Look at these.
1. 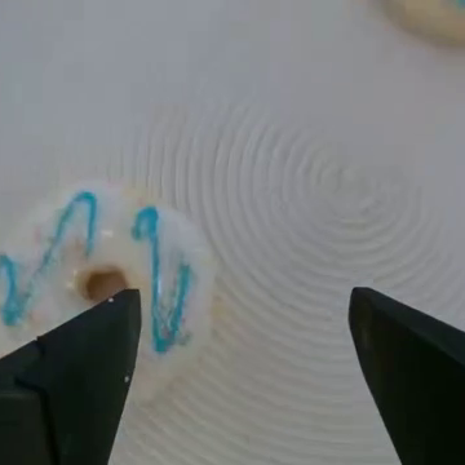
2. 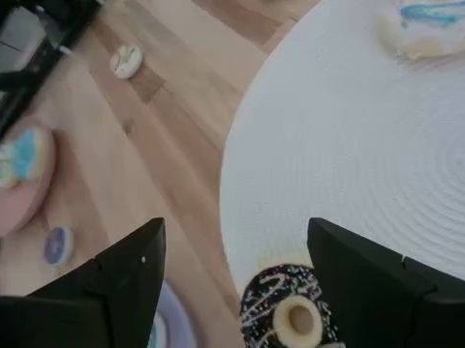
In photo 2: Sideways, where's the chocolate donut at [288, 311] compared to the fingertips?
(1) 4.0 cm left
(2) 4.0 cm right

2

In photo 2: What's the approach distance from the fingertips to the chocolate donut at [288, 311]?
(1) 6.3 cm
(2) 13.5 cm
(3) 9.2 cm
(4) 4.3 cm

1

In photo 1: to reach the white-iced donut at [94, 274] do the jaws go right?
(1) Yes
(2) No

2

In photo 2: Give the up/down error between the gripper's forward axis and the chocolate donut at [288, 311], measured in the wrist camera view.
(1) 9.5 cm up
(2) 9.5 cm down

2

